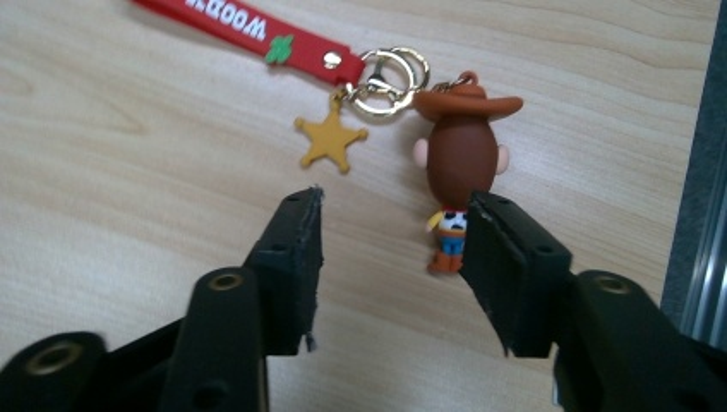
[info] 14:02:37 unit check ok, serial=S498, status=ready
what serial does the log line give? S498
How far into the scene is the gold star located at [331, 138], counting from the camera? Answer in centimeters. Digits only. 15.5
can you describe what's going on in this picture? a keychain with a small cowboy figure, a red strap and a yellow star charm is lying on a light wood-look surface. two black gripper fingers reach in from the bottom, with the right one partly covering the figure. there's a dark edge along the right side of the view.
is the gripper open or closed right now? it's open, with a clear gap between the fingers.
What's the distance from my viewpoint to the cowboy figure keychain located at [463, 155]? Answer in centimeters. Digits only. 13.4
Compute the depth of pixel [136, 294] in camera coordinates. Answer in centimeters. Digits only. 14.5
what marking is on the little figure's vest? black cow-print spots on white
